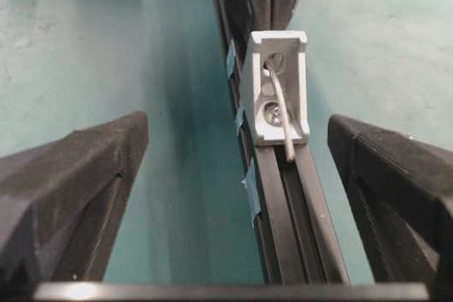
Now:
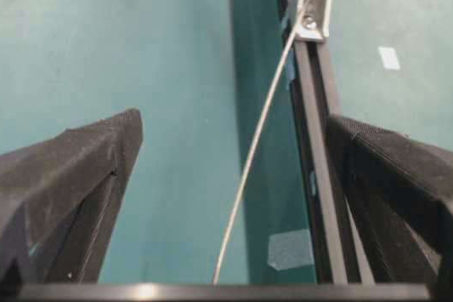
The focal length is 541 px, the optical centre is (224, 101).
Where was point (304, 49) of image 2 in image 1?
[272, 160]
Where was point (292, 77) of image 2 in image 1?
[257, 209]
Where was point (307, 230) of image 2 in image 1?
out of view
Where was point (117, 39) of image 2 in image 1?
out of view
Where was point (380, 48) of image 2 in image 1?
hidden
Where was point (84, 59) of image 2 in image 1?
out of view
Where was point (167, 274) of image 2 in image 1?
out of view
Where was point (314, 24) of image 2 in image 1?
[284, 116]
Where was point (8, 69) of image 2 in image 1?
out of view
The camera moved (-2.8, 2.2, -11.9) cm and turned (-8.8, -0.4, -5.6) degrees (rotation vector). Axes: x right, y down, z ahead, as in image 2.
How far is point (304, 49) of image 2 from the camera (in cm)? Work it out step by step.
Same point in image 1: (272, 160)
Lens distortion: small
Corrected for the turn = (272, 160) rotated by (8.8, 0.4, 5.6) degrees = (274, 81)
Parallax in y = 81 - 49 = 32 px
Pixels from centre = 81 - 101 = -20 px
Depth = (focal length · move down - pixels from centre · move ahead) / parallax = (541 · 2.2 - (-20) · (-11.9)) / 32 = (1190.2 - 238) / 32 = 952.2 / 32 = 29.8 cm
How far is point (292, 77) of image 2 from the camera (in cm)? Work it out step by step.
Same point in image 1: (257, 209)
Lens distortion: small
Corrected for the turn = (257, 209) rotated by (8.8, 0.4, 5.6) degrees = (254, 127)
Parallax in y = 127 - 77 = 50 px
Pixels from centre = 127 - 101 = 26 px
Depth = (focal length · move down - pixels from centre · move ahead) / parallax = (541 · 2.2 - 26 · (-11.9)) / 50 = (1190.2 - (-309.4)) / 50 = 1499.6 / 50 = 30.0 cm
